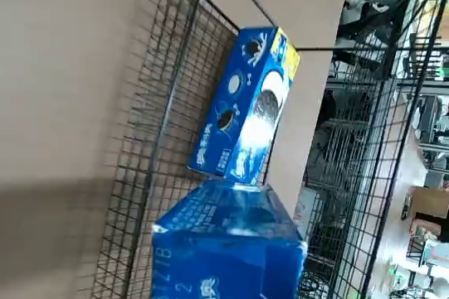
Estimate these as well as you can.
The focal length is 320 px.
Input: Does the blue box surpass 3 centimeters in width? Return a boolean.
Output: true
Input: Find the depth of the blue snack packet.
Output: 8.9 centimeters
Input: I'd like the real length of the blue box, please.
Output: 16.8 centimeters
